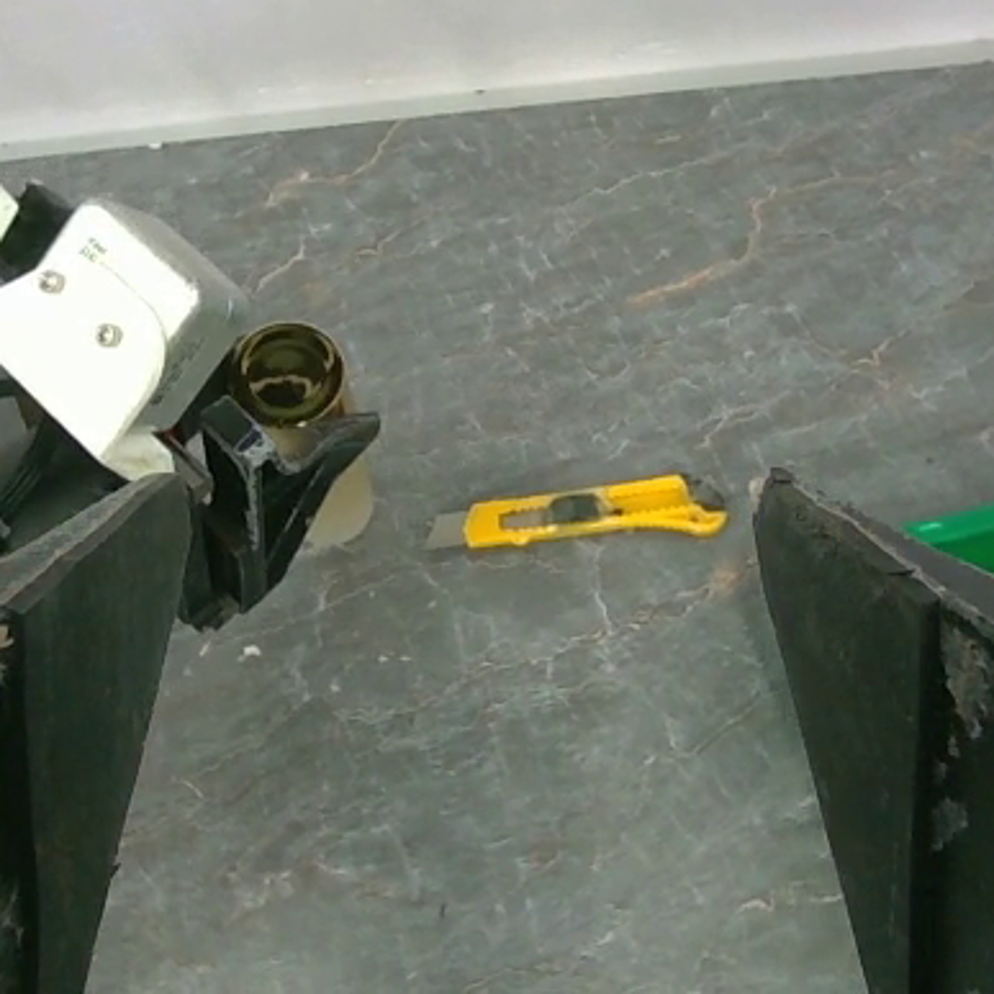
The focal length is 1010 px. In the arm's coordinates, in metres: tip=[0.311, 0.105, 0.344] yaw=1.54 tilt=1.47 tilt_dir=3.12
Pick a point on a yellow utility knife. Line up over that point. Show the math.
Yellow utility knife: pixel (669, 504)
Going straight down, the gripper lands at: (552, 852)
Offset right in the image ≈ 0.065 m
Offset up in the image ≈ 0.155 m
Image right, in the arm's axes = (cos(yaw), sin(yaw)) = (cos(1.54), sin(1.54)) = (0.031, 1.000)
Image up, in the arm's axes = (-sin(yaw), cos(yaw)) = (-1.000, 0.031)
Move = offset right · image right + offset up · image up = 0.065 · (0.031, 1.000) + 0.155 · (-1.000, 0.031) = (-0.153, 0.070) m
Goal = tip + move = (0.311, 0.105) + (-0.153, 0.070) = (0.158, 0.175) m
Length of the move = √((-0.153)² + 0.070²) = 0.168 m
Already lined up (within 0.02 m)? 0.168 ≥ 0.02, so no
